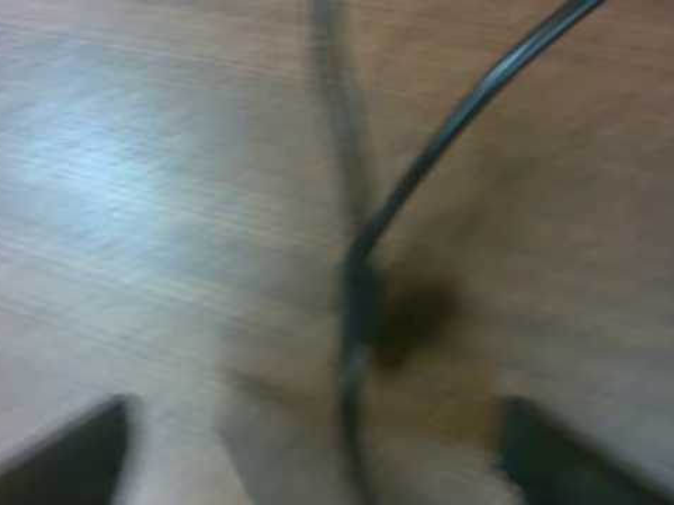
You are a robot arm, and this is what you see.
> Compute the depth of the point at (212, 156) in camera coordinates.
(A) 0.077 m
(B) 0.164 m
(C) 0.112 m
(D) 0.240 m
C
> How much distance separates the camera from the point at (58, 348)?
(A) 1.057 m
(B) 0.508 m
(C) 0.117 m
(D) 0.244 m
C
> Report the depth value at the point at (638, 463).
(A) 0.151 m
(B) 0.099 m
B
